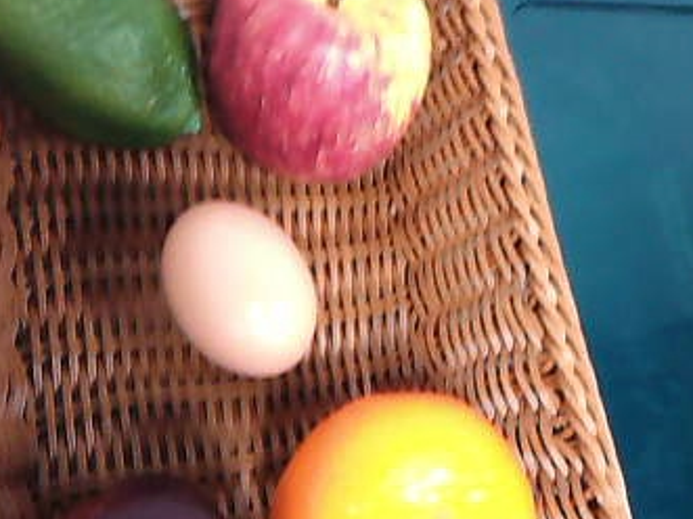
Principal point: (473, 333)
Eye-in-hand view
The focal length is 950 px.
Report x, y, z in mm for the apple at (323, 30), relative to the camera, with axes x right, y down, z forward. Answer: [-45, -90, 284]
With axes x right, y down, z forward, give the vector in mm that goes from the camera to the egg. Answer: [-69, -15, 283]
